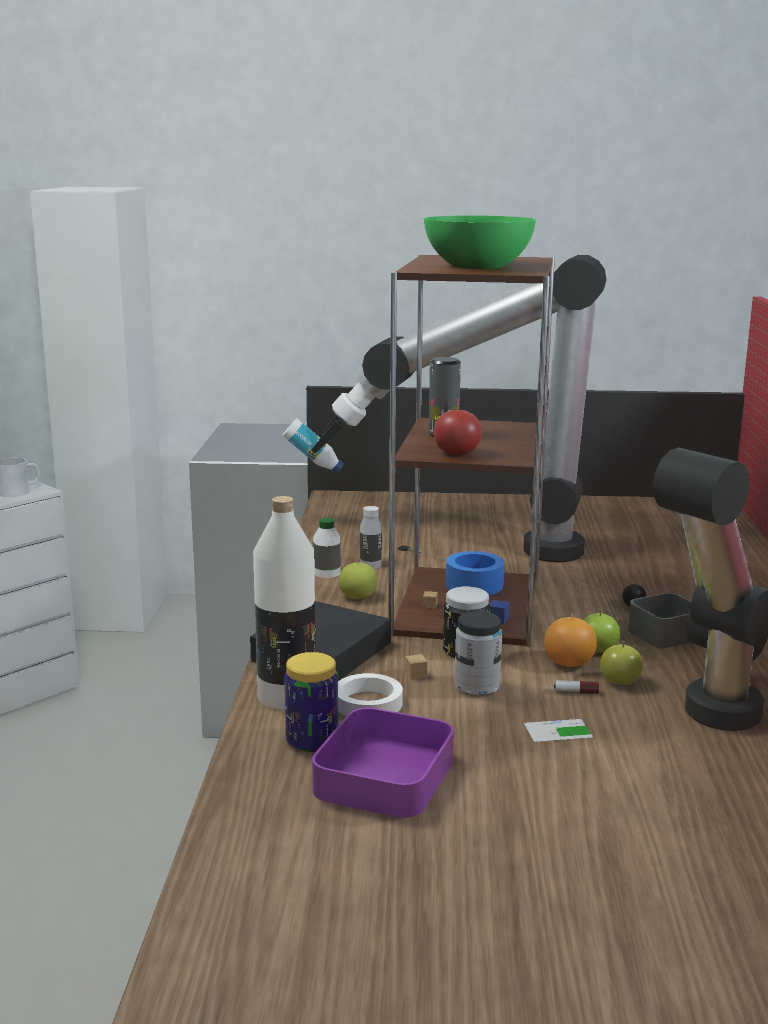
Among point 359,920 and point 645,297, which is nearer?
point 359,920

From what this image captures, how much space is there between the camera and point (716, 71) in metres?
3.764

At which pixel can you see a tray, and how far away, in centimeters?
[385, 758], 152.2 centimeters

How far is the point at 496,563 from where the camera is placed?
81.74 inches

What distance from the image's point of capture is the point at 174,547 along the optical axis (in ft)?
13.974

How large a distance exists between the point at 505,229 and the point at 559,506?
673 millimetres

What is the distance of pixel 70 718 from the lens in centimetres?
337.8

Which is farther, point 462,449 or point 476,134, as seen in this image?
point 476,134

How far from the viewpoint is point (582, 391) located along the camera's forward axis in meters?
2.173

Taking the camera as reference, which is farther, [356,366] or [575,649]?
[356,366]

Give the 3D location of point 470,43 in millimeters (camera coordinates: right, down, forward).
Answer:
(286, -1552, 3726)

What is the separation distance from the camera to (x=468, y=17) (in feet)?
12.144

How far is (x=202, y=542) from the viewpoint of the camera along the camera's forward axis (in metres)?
3.082

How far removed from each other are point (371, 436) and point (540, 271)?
38.30 inches

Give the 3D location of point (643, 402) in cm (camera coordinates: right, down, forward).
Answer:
(60.1, -25.4, 260.7)

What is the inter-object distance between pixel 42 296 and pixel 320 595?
2014 millimetres

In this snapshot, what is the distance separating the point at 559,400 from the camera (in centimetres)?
217.5

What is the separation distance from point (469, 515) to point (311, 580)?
3.153 ft
